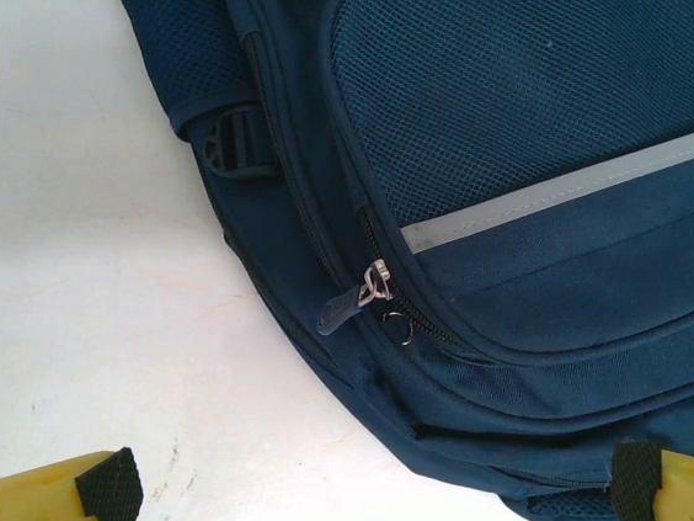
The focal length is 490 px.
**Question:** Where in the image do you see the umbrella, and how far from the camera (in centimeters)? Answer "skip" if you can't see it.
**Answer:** skip

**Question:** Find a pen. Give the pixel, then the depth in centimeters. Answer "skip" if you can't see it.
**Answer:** skip

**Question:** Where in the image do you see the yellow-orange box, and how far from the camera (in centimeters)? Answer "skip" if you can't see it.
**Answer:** skip

